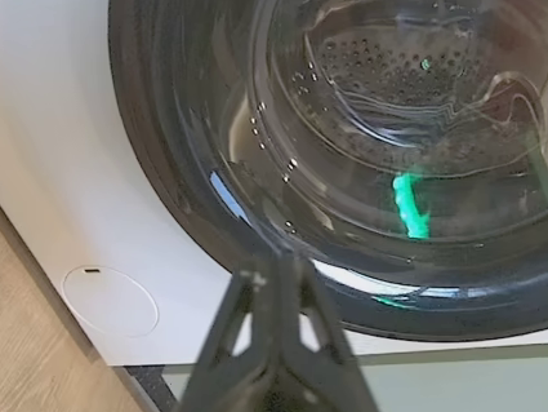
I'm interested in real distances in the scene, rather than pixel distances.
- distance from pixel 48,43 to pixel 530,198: 41.3 cm.
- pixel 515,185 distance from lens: 51.5 cm.
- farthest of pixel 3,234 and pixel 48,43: Pixel 3,234.
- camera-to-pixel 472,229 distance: 53.7 cm.
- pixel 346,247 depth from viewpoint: 55.4 cm.
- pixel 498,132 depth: 49.8 cm.
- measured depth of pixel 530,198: 51.3 cm.
